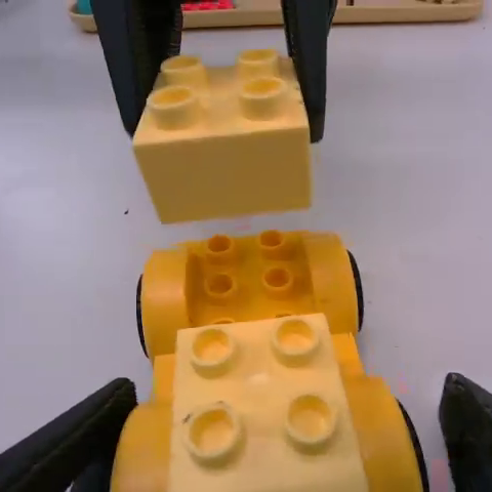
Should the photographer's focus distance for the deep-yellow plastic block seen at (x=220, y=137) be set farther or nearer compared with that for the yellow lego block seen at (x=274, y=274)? nearer
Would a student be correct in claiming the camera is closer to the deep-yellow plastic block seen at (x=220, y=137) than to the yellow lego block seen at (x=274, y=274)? yes
